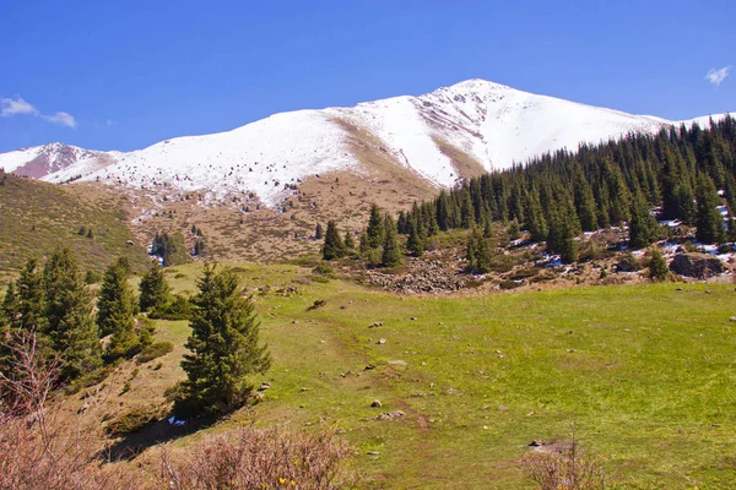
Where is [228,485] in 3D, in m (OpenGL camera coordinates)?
(-1.92, -3.33, -5.96)

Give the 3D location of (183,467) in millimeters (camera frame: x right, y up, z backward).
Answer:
(-2864, -3453, -6699)

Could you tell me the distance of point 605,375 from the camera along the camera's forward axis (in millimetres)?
15250

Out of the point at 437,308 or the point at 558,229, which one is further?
the point at 558,229

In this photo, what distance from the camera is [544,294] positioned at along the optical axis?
3005cm

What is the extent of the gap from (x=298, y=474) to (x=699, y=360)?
15.6 m

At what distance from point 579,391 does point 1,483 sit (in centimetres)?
1485

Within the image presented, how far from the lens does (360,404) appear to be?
52.9 feet

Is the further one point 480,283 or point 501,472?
point 480,283

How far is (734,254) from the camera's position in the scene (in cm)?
5544

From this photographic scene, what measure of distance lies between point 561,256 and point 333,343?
52.3 m

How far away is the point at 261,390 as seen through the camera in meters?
19.7

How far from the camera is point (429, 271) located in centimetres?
6825

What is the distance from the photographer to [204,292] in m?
19.3

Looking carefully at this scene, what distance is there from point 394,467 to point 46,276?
32.9 meters

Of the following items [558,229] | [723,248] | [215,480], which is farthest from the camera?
[558,229]

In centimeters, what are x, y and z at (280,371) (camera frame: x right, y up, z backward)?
(-438, -634, -2156)

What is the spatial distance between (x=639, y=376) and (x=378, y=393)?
30.5 feet

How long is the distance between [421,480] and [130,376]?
2119 cm

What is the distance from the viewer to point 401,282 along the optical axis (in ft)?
200

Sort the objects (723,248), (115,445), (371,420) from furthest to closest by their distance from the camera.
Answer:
(723,248) → (115,445) → (371,420)

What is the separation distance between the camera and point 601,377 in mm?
15109
